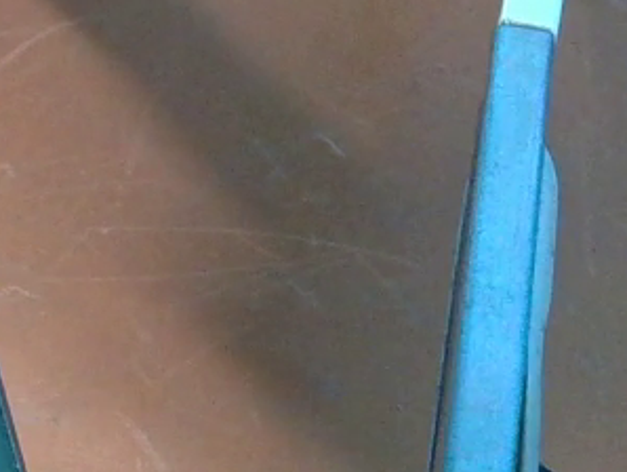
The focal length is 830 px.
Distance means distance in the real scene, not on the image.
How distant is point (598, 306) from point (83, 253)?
100 mm

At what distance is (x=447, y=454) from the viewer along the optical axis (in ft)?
0.25

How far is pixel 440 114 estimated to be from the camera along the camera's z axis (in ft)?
0.54

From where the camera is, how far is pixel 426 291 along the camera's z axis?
0.16 meters

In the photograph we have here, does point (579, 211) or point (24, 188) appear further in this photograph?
point (579, 211)

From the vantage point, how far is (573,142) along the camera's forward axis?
17.1 cm

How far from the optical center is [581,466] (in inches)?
6.43

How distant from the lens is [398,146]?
16.3 centimetres

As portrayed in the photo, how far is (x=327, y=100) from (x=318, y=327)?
44 mm

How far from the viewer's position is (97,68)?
152mm

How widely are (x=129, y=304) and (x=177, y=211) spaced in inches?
0.76

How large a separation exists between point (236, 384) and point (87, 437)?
0.03 m

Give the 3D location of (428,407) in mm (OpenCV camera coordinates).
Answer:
(21, 32, 158)

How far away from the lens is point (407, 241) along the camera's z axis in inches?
6.35

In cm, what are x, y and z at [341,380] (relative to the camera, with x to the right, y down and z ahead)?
(0.5, 2.7, 15.6)

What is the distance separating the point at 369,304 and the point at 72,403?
0.06 metres

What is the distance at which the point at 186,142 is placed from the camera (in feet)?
0.51

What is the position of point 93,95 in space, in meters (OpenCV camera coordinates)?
(-0.041, -0.026, 0.152)

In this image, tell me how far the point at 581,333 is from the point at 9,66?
12.1cm
